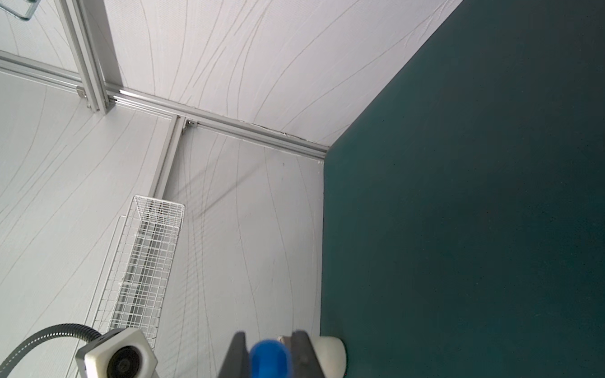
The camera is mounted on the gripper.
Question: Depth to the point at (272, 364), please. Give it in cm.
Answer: The range from the camera to the point at (272, 364) is 7.8 cm.

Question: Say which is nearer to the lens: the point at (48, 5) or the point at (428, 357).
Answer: Between the point at (48, 5) and the point at (428, 357), the one more in the foreground is the point at (428, 357).

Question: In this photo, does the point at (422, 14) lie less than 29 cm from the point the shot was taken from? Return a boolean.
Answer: false

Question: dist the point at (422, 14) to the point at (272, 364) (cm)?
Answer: The straight-line distance between the point at (422, 14) and the point at (272, 364) is 55.2 cm.

